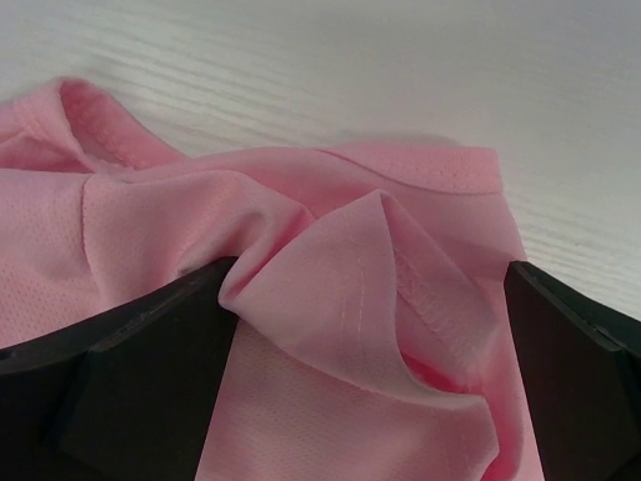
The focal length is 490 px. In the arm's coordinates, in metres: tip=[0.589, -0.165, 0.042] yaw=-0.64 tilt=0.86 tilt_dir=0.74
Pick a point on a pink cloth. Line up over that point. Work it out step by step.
Pink cloth: at (370, 394)
Going straight down, the gripper lands at: (374, 270)
Offset right in the picture: about -0.003 m
Offset up in the picture: about -0.035 m
Picture right, in the arm's axes = (cos(yaw), sin(yaw)) = (cos(-0.64), sin(-0.64)) = (0.802, -0.597)
Picture up, in the arm's axes = (-sin(yaw), cos(yaw)) = (0.597, 0.802)
Move = offset right * picture right + offset up * picture up = -0.003 * (0.802, -0.597) + (-0.035) * (0.597, 0.802) = (-0.023, -0.026) m
New position = tip + move = (0.589, -0.165) + (-0.023, -0.026) = (0.566, -0.191) m
Distance to move = sqrt((-0.023)^2 + (-0.026)^2) = 0.035 m
Already lined up (within 0.02 m)? 0.035 >= 0.02, so no
